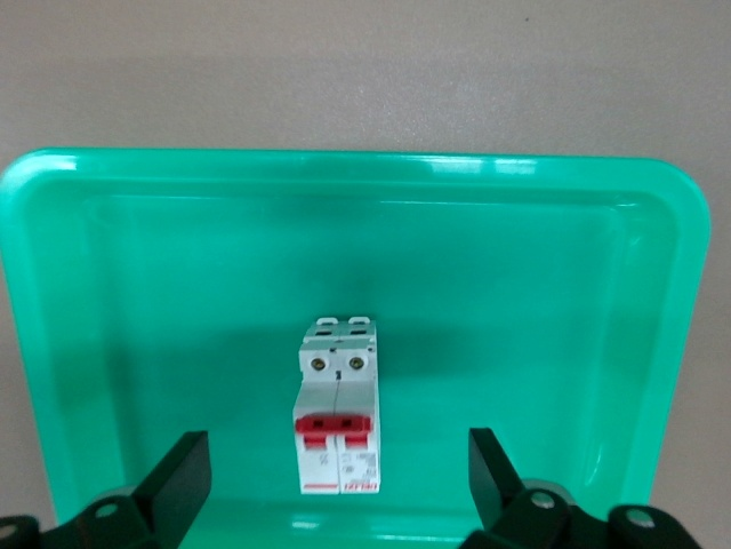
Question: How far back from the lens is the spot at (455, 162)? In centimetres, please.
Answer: 19.0 centimetres

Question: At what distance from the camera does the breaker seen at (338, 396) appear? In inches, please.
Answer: 7.6 inches

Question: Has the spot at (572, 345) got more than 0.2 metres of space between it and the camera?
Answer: yes

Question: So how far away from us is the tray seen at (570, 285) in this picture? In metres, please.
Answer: 0.233 metres

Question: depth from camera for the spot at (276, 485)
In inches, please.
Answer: 10.8 inches

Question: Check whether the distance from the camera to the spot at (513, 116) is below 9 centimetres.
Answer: no

